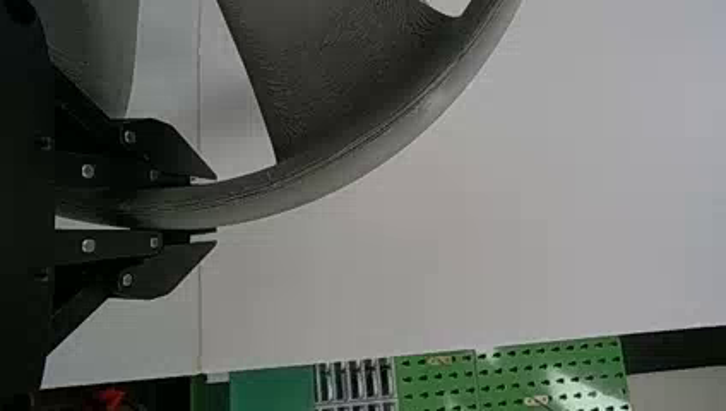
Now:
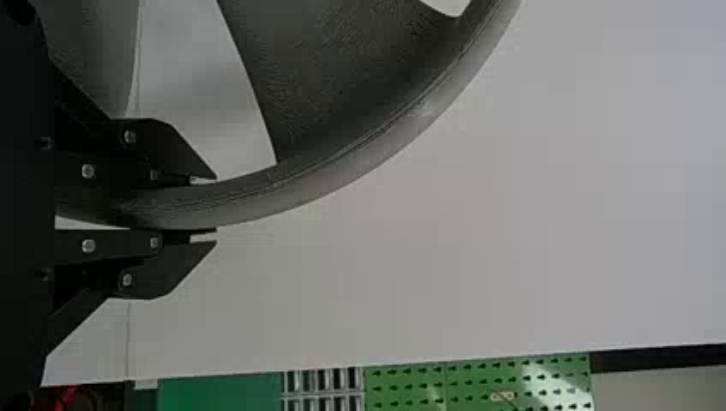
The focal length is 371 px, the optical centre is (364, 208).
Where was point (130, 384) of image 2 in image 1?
[203, 378]
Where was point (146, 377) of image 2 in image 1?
[214, 371]
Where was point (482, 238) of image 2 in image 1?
[533, 225]
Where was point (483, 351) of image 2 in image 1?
[542, 335]
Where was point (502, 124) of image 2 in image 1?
[545, 114]
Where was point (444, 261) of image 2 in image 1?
[498, 248]
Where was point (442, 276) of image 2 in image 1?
[497, 263]
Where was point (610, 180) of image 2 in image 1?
[655, 164]
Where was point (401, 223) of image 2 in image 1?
[454, 213]
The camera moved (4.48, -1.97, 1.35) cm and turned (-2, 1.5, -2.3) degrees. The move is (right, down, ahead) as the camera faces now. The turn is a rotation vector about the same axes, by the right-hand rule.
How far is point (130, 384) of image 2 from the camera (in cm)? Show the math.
Same point in image 1: (203, 378)
Lens distortion: small
Corrected for the turn = (203, 378) rotated by (2, -1.5, 2.3) degrees = (187, 358)
Shift in x = 187 - 130 = 57 px
Pixels from centre = 187 - 364 = -177 px
Depth = (focal length × move right - pixels from centre × move ahead) / shift = (371 × 4.48 - (-177) × 1.35) / 57 = (1662.08 - (-238.95)) / 57 = 1901.03 / 57 = 33.4 cm
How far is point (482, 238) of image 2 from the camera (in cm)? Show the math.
Same point in image 1: (533, 225)
Lens distortion: small
Corrected for the turn = (533, 225) rotated by (2, -1.5, 2.3) degrees = (521, 218)
Shift in x = 521 - 482 = 39 px
Pixels from centre = 521 - 364 = 157 px
Depth = (focal length × move right - pixels from centre × move ahead) / shift = (371 × 4.48 - 157 × 1.35) / 39 = (1662.08 - 211.95) / 39 = 1450.13 / 39 = 37.2 cm
